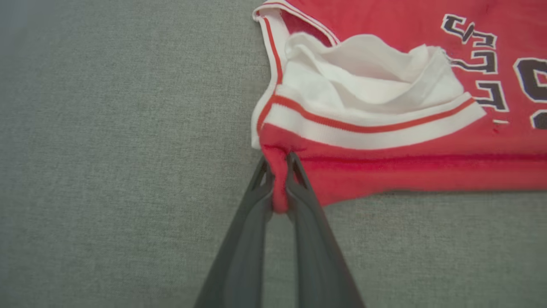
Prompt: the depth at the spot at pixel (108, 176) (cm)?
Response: about 13.7 centimeters

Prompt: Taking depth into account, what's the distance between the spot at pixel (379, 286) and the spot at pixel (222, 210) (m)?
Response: about 0.105 meters

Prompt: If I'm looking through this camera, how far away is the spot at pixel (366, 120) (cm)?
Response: about 11.5 centimeters

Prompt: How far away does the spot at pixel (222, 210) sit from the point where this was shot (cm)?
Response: about 13.1 centimeters

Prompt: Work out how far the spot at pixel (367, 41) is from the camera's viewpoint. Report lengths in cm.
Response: about 12.6 centimeters

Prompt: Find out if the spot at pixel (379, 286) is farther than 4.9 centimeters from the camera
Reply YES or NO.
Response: YES

